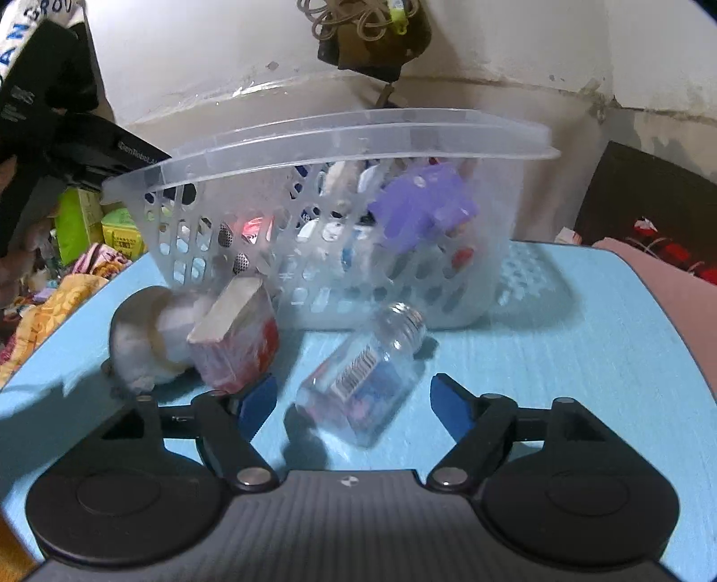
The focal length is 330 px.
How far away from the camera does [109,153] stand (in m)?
0.13

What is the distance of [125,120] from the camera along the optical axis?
0.87 m

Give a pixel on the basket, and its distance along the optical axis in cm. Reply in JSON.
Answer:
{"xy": [332, 143], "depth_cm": 13.5}

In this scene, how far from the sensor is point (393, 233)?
0.564 feet

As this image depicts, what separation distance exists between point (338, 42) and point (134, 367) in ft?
2.65

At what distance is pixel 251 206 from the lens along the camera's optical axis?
171 millimetres

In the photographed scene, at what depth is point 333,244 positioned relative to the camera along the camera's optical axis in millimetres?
180

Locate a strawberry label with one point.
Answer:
(363, 385)

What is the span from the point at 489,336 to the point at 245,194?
16.8 centimetres

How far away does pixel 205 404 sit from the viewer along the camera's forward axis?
0.09 m

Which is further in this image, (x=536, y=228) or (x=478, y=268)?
(x=536, y=228)

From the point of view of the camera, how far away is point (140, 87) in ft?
2.67

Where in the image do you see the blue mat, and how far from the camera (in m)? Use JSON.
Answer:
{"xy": [560, 358], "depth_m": 0.177}

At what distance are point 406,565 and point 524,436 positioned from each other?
0.06 m

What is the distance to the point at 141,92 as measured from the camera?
2.699ft

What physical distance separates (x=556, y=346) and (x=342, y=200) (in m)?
0.16

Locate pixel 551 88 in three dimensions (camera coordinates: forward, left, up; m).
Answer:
(0.814, -0.669, 0.704)

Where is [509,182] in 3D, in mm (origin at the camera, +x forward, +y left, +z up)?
(148, -79, 58)

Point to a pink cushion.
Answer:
(672,291)

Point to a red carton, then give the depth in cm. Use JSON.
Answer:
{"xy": [235, 345], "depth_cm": 16.0}

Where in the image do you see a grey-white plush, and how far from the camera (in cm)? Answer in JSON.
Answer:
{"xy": [144, 345], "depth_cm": 16.0}

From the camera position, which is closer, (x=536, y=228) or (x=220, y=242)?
(x=220, y=242)

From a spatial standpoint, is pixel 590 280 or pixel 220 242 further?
pixel 590 280
